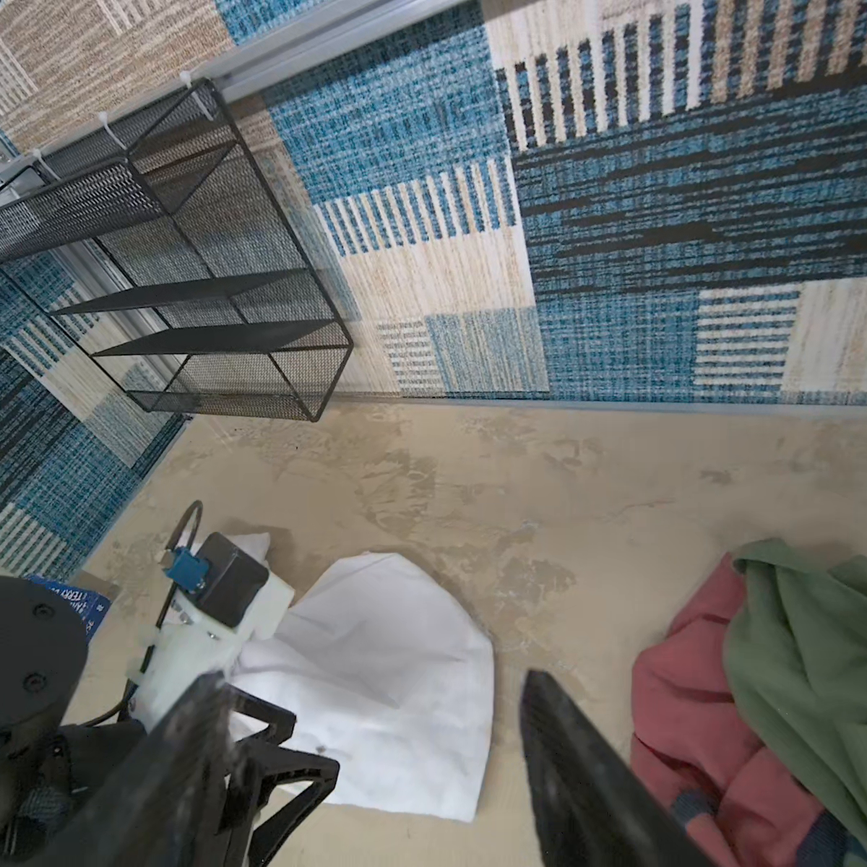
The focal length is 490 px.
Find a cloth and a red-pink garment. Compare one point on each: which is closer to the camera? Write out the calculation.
Cloth: pixel (373, 660), depth ≈ 42.3 cm
Red-pink garment: pixel (696, 751), depth ≈ 28.5 cm
Comparison: 28.5 < 42.3
Closer to the camera: red-pink garment
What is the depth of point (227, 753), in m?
0.223
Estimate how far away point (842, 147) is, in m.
0.327
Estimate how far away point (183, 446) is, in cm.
79.1
